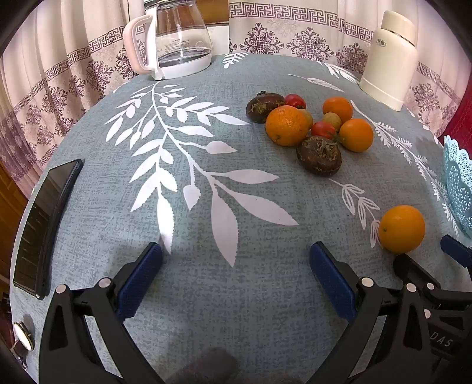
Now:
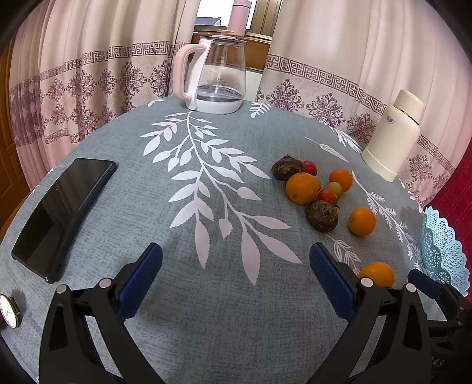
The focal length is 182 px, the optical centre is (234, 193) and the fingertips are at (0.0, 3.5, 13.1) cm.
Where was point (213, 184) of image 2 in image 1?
[177, 147]
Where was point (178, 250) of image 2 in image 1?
[140, 237]
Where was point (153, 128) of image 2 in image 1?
[117, 112]
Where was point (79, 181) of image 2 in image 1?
[54, 191]
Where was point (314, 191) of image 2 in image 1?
[301, 126]
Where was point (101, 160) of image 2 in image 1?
[69, 162]
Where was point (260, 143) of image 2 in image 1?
[233, 90]
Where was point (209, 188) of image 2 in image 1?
[172, 153]
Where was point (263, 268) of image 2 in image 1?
[244, 240]
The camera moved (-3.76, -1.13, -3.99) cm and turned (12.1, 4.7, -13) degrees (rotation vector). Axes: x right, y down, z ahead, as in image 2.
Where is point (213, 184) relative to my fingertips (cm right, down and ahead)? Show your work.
Same point in image 1: (177, 147)
Lens distortion: small
With the camera's turn undone = (177, 147) rotated by (-12.1, -4.7, 13) degrees = (170, 172)
Parallax in x = 170 − 213 = -43 px
Pixels from centre = 170 − 234 = -64 px
Depth = (focal length × move right − pixels from centre × move ahead) ÷ parallax = (182 × (-3.76) − (-64) × (-3.99)) ÷ (-43) = (-684.32 − 255.36) ÷ (-43) = -939.68 ÷ (-43) = 21.9 cm
Right of the camera = (x − centre x) × depth ÷ focal length = (213 − 234) × 21.9 ÷ 182 = -2.5 cm
Down from the camera = (y − centre y) × depth ÷ focal length = (184 − 193) × 21.9 ÷ 182 = -1.1 cm
Offset = (right, down, depth) − fingertips = (-2.5, -1.1, 21.9) − (0.0, 3.5, 13.1) = (-2.5, -4.6, 8.8) cm
Between the fingers? no
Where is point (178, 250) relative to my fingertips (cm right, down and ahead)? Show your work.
Same point in image 1: (140, 237)
Lens distortion: too large to triangulate
Estimated depth ≈ 14.1 cm
Right of the camera ≈ -4.6 cm
Down from the camera ≈ 4.8 cm
Offset = (right, down, depth) − fingertips = (-4.6, 4.8, 14.1) − (0.0, 3.5, 13.1) = (-4.6, 1.3, 1.0) cm
Between the fingers? maybe
